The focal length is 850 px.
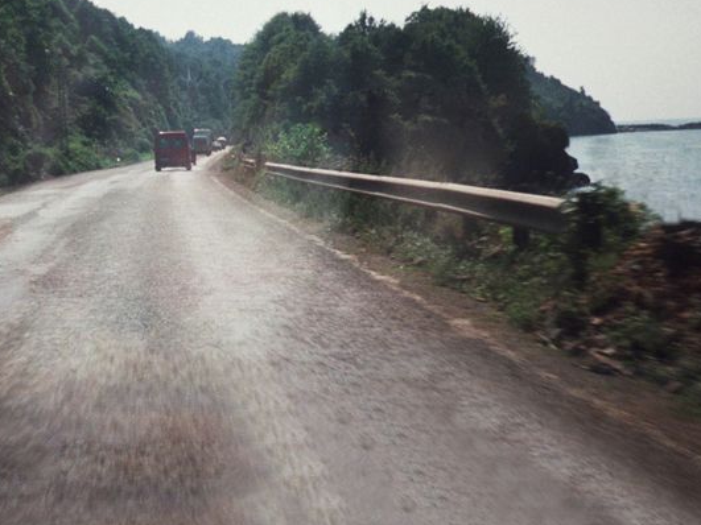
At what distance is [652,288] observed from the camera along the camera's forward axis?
6.95 m

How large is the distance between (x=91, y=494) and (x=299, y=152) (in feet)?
78.4

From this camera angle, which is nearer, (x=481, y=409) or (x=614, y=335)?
(x=481, y=409)

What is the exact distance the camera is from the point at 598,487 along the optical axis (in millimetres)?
3636

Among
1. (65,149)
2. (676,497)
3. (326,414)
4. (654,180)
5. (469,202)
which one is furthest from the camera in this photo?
(65,149)

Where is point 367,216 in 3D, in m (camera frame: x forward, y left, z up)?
(14.29, -0.30, 0.78)

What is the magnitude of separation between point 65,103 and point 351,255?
72.1 metres

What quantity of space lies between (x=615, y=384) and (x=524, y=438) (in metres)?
1.43

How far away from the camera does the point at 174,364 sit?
5746 millimetres

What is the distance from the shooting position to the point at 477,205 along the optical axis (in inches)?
377

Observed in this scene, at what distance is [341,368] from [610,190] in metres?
3.58

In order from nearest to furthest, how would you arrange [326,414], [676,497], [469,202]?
[676,497]
[326,414]
[469,202]

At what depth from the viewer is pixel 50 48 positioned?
251ft

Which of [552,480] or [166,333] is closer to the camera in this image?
[552,480]

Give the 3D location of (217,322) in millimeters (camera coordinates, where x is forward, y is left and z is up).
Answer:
(7107, 1105, -492)

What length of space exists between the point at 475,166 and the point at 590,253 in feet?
193

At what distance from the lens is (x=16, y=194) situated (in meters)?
31.3

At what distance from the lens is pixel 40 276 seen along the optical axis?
982cm

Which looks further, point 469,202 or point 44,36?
point 44,36

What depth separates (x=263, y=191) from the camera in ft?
81.1

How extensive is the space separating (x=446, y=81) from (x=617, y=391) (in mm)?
71061

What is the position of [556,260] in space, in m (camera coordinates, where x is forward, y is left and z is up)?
(8.25, -2.02, 0.02)
